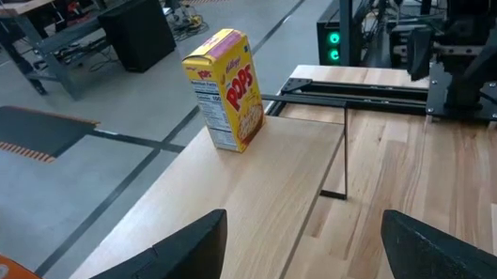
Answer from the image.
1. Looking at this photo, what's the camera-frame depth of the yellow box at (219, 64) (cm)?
About 31.3 centimeters
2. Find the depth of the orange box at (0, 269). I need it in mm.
About 171 millimeters
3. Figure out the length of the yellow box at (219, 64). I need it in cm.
About 12.8 centimeters
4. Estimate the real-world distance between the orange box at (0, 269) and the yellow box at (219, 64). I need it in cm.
About 23.8 centimeters
